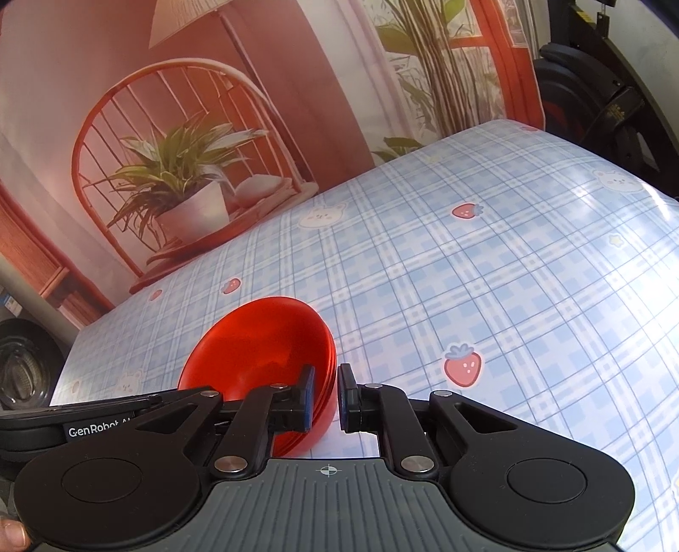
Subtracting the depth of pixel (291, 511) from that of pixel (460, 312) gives 17 centimeters.
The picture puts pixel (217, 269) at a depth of 42 centimeters.
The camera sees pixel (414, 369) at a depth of 20 centimeters.
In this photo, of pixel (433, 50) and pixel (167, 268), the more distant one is pixel (167, 268).
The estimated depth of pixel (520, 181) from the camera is 27 centimeters.
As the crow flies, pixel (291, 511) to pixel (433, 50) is 59 centimeters.
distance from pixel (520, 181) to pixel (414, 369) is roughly 23 centimeters
